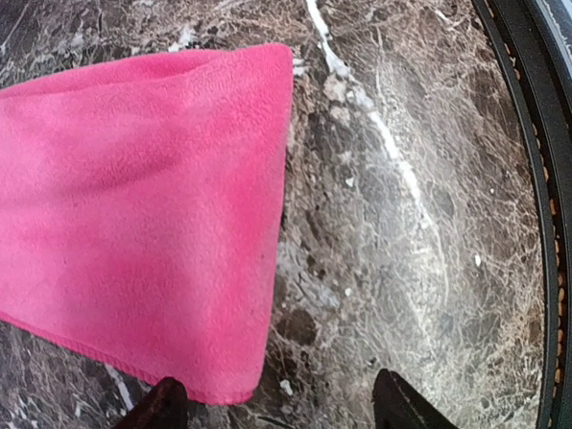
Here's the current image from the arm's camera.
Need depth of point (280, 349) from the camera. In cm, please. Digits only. 13.6
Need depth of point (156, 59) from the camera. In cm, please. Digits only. 14.1
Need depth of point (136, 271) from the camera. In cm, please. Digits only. 12.2
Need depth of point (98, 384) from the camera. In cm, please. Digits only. 13.8
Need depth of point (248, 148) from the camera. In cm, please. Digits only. 11.8
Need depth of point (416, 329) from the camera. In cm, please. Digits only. 13.4
